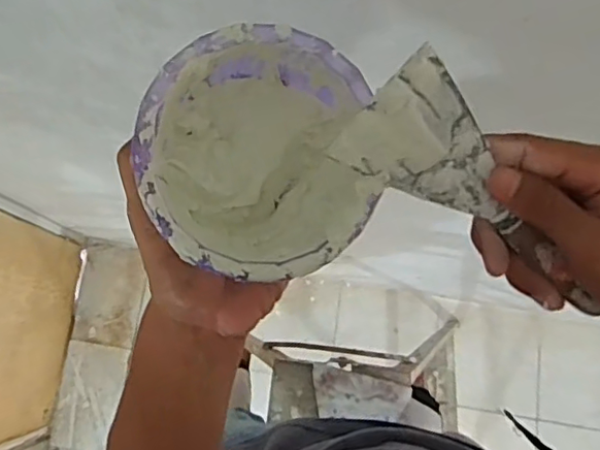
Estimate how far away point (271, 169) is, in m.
0.290
